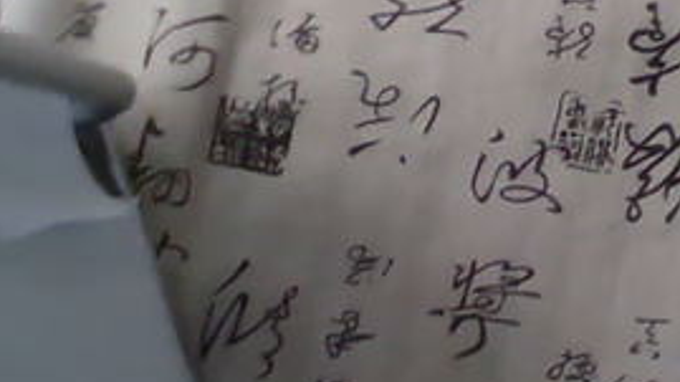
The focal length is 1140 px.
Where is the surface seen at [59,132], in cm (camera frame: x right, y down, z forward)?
(-9.3, -2.0, 40.6)

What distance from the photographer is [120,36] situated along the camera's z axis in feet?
1.603

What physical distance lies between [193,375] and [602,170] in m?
0.189

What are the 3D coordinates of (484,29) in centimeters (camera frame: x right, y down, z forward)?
(5.9, -6.7, 47.2)

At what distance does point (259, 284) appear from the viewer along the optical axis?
1.590 feet

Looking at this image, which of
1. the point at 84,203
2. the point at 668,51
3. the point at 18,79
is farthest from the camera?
the point at 668,51

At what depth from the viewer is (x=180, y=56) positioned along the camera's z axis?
483 millimetres

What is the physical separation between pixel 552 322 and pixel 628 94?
100 millimetres

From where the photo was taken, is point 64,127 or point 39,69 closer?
point 39,69

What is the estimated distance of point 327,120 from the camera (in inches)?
18.93

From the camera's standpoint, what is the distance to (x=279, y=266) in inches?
19.04

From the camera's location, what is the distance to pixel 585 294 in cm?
46.6

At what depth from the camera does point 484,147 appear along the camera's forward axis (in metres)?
0.472

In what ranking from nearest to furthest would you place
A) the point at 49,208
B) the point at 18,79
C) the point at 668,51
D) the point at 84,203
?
the point at 18,79, the point at 49,208, the point at 84,203, the point at 668,51

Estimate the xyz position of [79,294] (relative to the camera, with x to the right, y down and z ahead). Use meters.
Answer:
(-0.078, 0.032, 0.367)

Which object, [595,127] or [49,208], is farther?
[595,127]

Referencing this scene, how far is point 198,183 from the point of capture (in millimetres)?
486

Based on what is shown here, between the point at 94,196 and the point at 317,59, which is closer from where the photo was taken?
the point at 94,196

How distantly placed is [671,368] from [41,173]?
0.256 meters

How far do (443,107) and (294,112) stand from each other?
6.2 cm

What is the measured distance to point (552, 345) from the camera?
468 millimetres

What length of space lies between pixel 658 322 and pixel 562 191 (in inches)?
2.68
